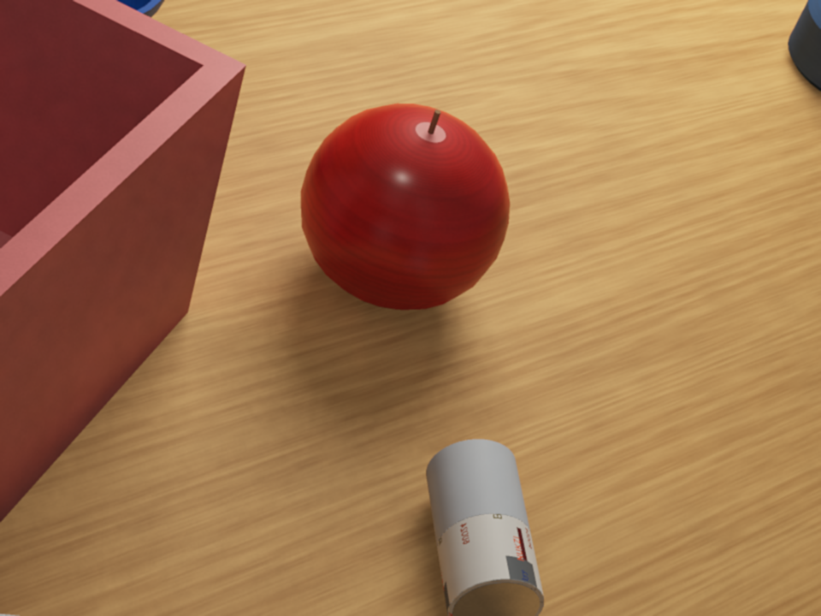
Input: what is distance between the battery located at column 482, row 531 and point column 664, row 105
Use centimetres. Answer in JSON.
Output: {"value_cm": 34.8}
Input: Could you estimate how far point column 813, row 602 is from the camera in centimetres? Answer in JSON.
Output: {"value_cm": 59.5}
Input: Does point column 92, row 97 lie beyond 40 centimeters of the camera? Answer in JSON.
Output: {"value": true}
